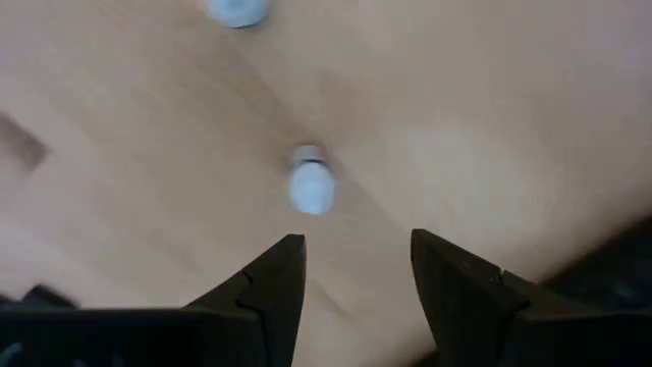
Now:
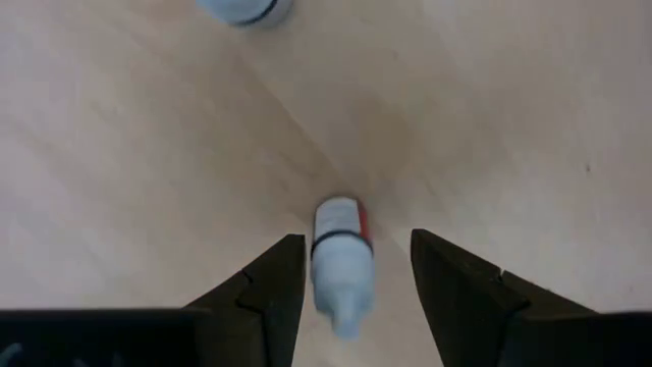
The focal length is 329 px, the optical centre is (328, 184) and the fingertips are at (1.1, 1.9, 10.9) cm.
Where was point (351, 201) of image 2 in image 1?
[319, 148]
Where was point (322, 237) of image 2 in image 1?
[298, 165]
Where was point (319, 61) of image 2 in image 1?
[290, 51]
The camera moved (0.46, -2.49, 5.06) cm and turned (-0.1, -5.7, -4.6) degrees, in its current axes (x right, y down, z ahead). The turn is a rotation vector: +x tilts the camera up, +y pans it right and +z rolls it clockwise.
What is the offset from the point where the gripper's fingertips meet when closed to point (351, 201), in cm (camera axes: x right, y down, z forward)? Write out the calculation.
In image 1: (319, 148)
Lens distortion: small
With the camera's turn undone = (319, 148) rotated by (0.1, 5.7, 4.6) degrees = (355, 148)
Shift in y = 148 - 201 = -53 px
Pixels from centre = 148 - 184 = -36 px
Depth = (focal length × move down - pixels from centre × move ahead) / shift = (329 × (-2.49) - (-36) × 5.06) / (-53) = (-819.21 - (-182.16)) / (-53) = -637.05 / (-53) = 12.0 cm
Right of the camera = (x - centre x) × depth / focal length = (351 - 328) × 12.0 / 329 = 0.8 cm
Down from the camera = (y - centre y) × depth / focal length = (201 - 184) × 12.0 / 329 = 0.6 cm
Offset = (right, down, depth) - fingertips = (0.8, 0.6, 12.0) - (1.1, 1.9, 10.9) = (-0.3, -1.3, 1.1) cm
Is that point where the fingertips would close? maybe
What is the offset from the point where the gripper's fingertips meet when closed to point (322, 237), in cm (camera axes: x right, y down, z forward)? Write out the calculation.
In image 1: (298, 165)
Lens distortion: small
With the camera's turn undone = (298, 165) rotated by (0.1, 5.7, 4.6) degrees = (332, 163)
Shift in y = 163 - 237 = -74 px
Pixels from centre = 163 - 184 = -21 px
Depth = (focal length × move down - pixels from centre × move ahead) / shift = (329 × (-2.49) - (-21) × 5.06) / (-74) = (-819.21 - (-106.26)) / (-74) = -712.95 / (-74) = 9.6 cm
Right of the camera = (x - centre x) × depth / focal length = (322 - 328) × 9.6 / 329 = -0.2 cm
Down from the camera = (y - centre y) × depth / focal length = (237 - 184) × 9.6 / 329 = 1.5 cm
Offset = (right, down, depth) - fingertips = (-0.2, 1.5, 9.6) - (1.1, 1.9, 10.9) = (-1.3, -0.4, -1.3) cm
Is that point where the fingertips would close? yes
